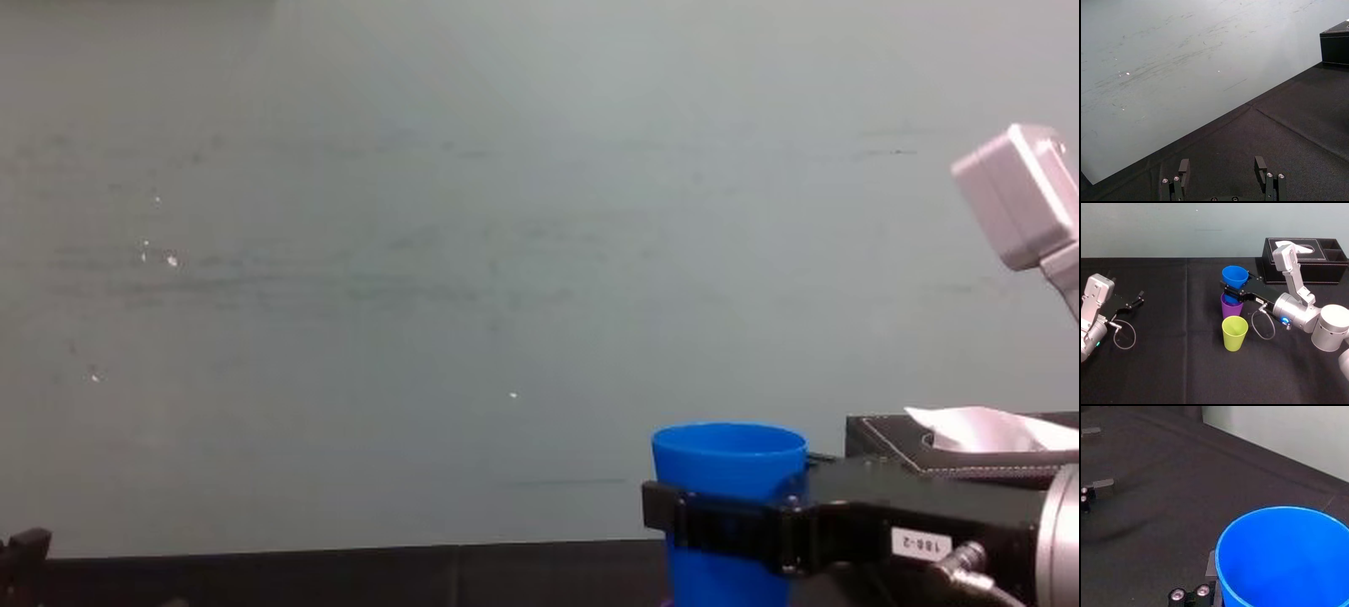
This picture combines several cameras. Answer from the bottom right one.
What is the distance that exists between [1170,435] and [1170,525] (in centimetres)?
25.9

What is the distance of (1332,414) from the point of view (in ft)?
2.48

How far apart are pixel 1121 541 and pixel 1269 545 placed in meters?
0.27

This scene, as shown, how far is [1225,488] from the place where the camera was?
1.599 feet

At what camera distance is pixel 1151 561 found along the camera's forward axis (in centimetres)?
38.9

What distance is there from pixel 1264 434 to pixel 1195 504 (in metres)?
0.58

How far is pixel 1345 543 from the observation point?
164 millimetres

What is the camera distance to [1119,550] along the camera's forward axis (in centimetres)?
41.2

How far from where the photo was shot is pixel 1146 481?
1.733 ft

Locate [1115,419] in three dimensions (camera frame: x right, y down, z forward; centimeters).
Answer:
(-19.9, -17.6, 74.3)

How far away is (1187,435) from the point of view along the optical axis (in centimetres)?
64.0

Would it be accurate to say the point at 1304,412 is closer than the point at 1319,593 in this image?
No

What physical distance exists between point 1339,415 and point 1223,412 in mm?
441

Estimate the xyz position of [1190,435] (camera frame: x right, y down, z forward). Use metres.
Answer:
(-0.041, -0.125, 0.638)

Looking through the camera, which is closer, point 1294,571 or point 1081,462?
point 1294,571

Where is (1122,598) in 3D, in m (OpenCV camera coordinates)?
(-0.085, 0.085, 0.354)

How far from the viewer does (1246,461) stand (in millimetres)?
540

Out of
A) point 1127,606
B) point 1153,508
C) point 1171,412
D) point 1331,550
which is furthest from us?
point 1171,412

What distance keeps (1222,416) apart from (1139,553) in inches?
31.15

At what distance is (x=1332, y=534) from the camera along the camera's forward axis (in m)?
0.17

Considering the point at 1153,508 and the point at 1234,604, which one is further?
the point at 1153,508

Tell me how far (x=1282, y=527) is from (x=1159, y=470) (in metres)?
0.39

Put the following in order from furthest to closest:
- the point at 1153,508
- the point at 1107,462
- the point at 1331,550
the point at 1107,462 → the point at 1153,508 → the point at 1331,550
